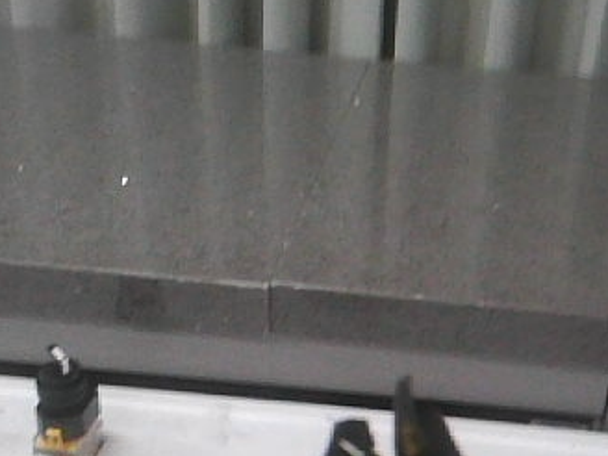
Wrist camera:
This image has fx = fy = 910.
[INFO] lens-to-surface at (119, 19) distance: 117.9 centimeters
[INFO] camera range gap the surface at (414, 41) over the surface at (67, 158): 37.5 centimeters
[INFO] depth of the surface at (204, 273): 58.9 centimeters
